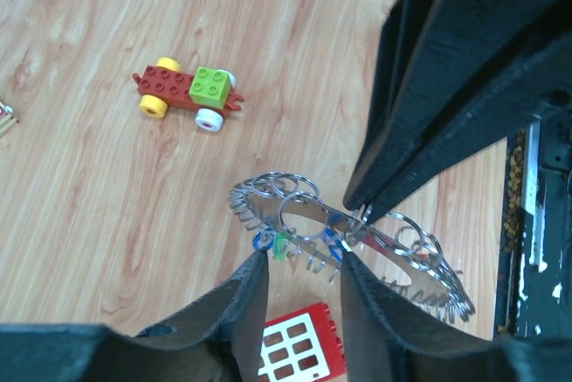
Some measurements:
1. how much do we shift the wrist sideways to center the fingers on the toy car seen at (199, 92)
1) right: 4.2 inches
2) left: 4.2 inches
2
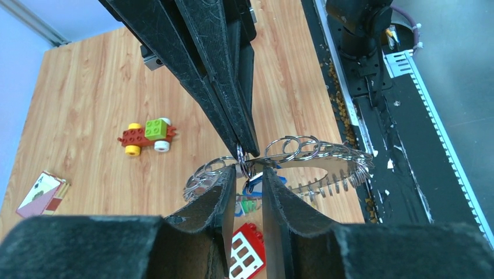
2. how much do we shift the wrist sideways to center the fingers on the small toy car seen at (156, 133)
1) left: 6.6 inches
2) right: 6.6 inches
1
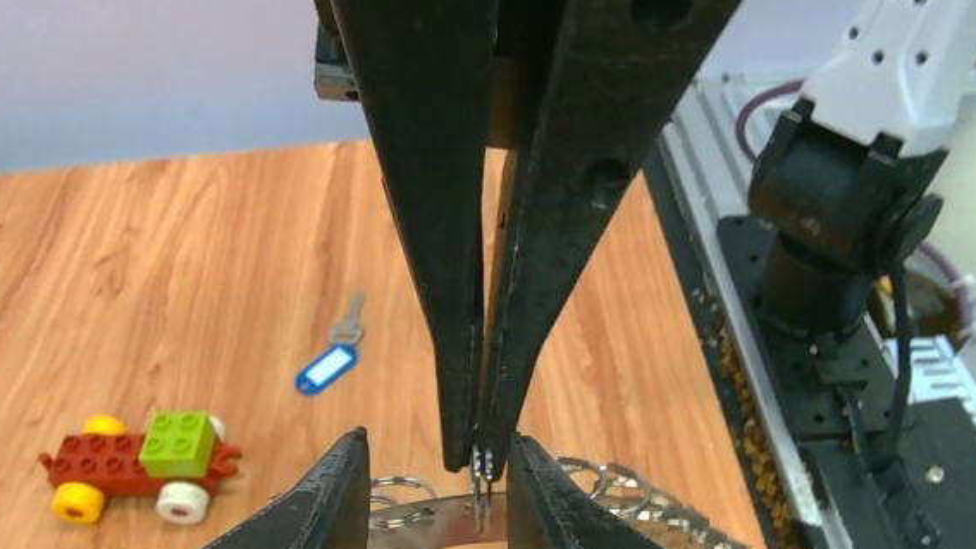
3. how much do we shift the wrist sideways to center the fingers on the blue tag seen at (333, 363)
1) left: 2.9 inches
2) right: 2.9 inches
1
